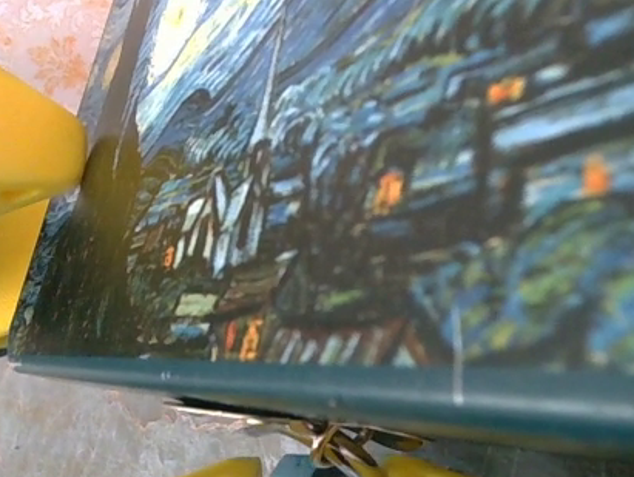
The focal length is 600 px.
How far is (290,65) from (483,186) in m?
0.03

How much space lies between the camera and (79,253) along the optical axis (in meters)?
0.10

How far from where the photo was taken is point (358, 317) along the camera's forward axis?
0.04 m

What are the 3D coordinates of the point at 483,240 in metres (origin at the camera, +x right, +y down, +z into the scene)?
(0.009, 0.000, 0.033)

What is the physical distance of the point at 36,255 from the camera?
0.13m

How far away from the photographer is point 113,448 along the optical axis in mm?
257

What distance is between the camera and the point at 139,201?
8.6 cm

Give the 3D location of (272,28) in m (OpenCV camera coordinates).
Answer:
(-0.005, -0.023, 0.066)

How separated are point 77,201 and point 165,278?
0.06m

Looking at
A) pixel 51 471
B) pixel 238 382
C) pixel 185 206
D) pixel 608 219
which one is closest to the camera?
pixel 608 219

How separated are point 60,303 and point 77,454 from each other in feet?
0.72

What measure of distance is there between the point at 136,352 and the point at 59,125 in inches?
2.70

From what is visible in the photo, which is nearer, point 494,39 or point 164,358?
point 494,39

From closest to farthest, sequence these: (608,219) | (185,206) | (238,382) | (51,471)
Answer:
(608,219), (238,382), (185,206), (51,471)

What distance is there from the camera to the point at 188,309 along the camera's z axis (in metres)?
0.06

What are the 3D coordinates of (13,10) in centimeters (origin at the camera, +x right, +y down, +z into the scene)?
(-27.4, -20.6, 54.7)

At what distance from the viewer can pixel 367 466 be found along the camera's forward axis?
8.9cm

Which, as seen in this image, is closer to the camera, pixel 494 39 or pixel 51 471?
pixel 494 39

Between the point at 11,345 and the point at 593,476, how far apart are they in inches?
4.48

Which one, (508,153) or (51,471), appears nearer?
(508,153)

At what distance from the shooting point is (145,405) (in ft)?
0.81

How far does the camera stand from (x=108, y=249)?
9.1cm
